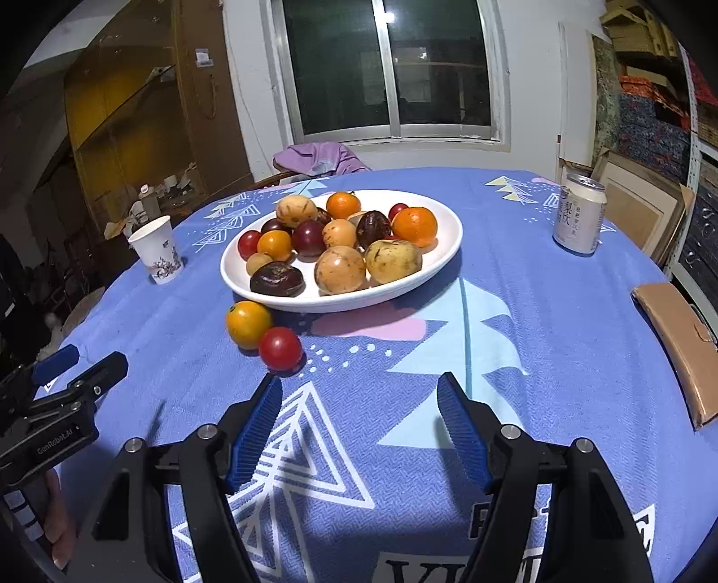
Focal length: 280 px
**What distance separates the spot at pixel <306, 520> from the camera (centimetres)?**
~10.9 centimetres

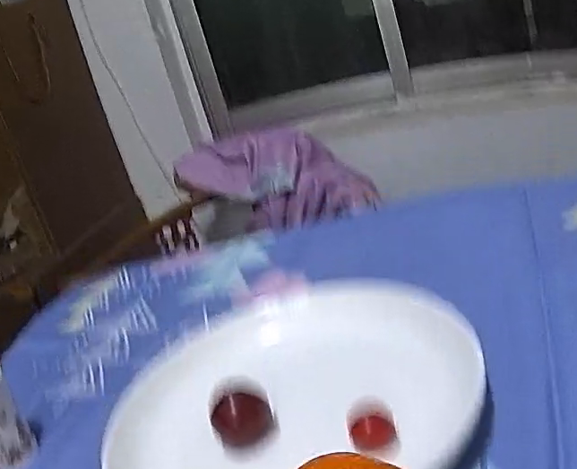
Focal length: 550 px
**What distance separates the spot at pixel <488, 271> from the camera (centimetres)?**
~46.7 centimetres

